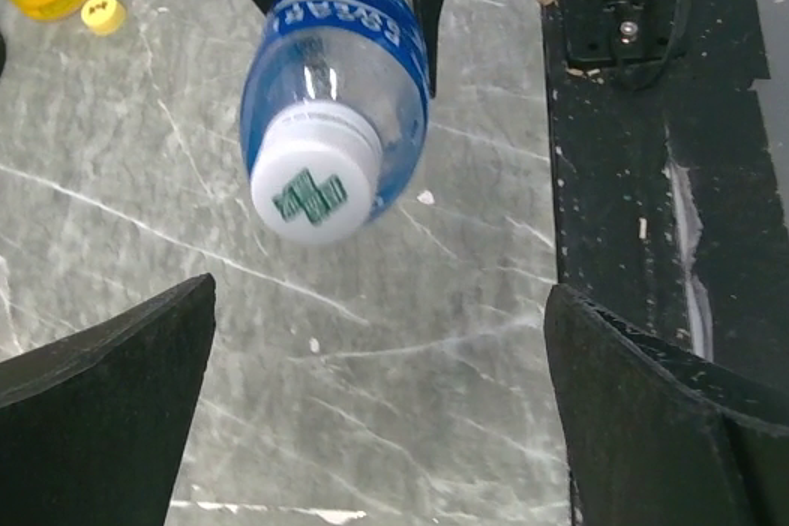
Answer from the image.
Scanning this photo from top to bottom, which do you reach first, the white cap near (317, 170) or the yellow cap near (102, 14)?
The yellow cap.
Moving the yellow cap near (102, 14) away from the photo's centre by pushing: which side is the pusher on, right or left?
Right.
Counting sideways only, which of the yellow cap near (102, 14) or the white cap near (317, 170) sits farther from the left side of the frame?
The white cap.
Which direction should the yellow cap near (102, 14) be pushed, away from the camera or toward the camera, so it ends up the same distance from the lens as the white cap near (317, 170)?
Toward the camera.
